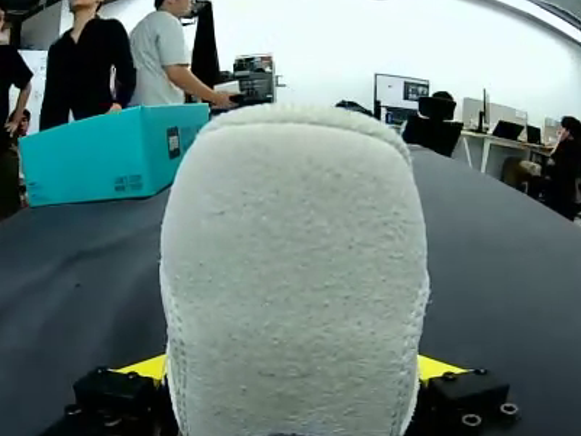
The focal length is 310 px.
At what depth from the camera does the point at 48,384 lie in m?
0.11

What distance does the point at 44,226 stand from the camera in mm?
334

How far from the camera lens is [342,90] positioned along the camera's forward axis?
2.91 metres

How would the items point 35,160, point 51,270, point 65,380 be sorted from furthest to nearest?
point 35,160
point 51,270
point 65,380

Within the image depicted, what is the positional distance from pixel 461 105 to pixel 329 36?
1.60 m

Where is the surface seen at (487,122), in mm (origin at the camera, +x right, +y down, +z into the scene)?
(2095, -1060, 2676)

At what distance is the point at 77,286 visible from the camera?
0.21 m

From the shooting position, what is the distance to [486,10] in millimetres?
2445

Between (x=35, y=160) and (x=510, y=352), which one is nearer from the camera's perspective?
(x=510, y=352)

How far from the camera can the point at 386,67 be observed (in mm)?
2805

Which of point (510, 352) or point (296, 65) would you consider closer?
point (510, 352)

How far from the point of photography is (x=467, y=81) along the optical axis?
2768mm

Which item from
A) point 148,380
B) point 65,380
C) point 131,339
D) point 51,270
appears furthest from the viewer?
point 51,270

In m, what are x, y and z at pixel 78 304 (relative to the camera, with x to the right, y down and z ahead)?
(-0.158, 0.062, 0.182)

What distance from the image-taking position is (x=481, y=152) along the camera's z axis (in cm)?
271.5

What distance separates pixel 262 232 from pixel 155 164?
0.45 meters

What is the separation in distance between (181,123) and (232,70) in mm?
2361

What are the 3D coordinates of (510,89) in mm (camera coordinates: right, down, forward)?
(2601, -1590, 2715)

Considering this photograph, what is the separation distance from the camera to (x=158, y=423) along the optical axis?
0.203ft

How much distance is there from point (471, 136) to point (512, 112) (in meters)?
0.83

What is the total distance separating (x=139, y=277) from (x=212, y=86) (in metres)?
2.34

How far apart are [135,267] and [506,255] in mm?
345

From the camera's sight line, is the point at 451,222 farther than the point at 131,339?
Yes
